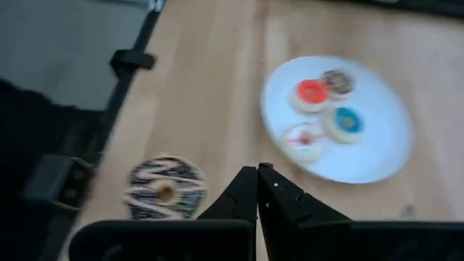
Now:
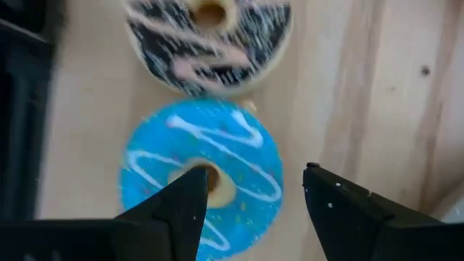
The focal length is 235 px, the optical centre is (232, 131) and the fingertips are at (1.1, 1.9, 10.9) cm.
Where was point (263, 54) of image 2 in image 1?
[191, 213]
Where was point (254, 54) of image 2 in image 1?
[185, 214]
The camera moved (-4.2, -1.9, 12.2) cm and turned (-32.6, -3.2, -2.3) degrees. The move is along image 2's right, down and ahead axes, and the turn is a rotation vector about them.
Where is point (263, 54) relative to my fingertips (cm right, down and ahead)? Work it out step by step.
Match in image 1: (191, 213)
Lens distortion: small
Corrected for the turn = (191, 213) rotated by (32.6, 3.2, 2.3) degrees = (205, 74)
Disparity in x = 205 − 263 = -58 px
Pixels from centre = 205 − 232 = -27 px
Depth = (focal length × move right − pixels from centre × move ahead) ÷ disparity = (235 × (-4.2) − (-27) × 12.2) ÷ (-58) = (-987 − (-329.4)) ÷ (-58) = -657.6 ÷ (-58) = 11.3 cm
Right of the camera = (x − centre x) × depth ÷ focal length = (263 − 232) × 11.3 ÷ 235 = 1.5 cm
Down from the camera = (y − centre y) × depth ÷ focal length = (54 − 131) × 11.3 ÷ 235 = -3.7 cm
Offset = (right, down, depth) − fingertips = (1.5, -3.7, 11.3) − (1.1, 1.9, 10.9) = (0.4, -5.6, 0.4) cm
Between the fingers? no
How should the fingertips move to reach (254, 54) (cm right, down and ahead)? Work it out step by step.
Match in image 1: (185, 214)
Lens distortion: small
Corrected for the turn = (185, 214) rotated by (32.6, 3.2, 2.3) degrees = (200, 74)
Disparity in x = 200 − 254 = -54 px
Pixels from centre = 200 − 232 = -32 px
Depth = (focal length × move right − pixels from centre × move ahead) ÷ disparity = (235 × (-4.2) − (-32) × 12.2) ÷ (-54) = (-987 − (-390.4)) ÷ (-54) = -596.6 ÷ (-54) = 11.0 cm
Right of the camera = (x − centre x) × depth ÷ focal length = (254 − 232) × 11.0 ÷ 235 = 1.0 cm
Down from the camera = (y − centre y) × depth ÷ focal length = (54 − 131) × 11.0 ÷ 235 = -3.6 cm
Offset = (right, down, depth) − fingertips = (1.0, -3.6, 11.0) − (1.1, 1.9, 10.9) = (-0.1, -5.5, 0.1) cm
Between the fingers? no
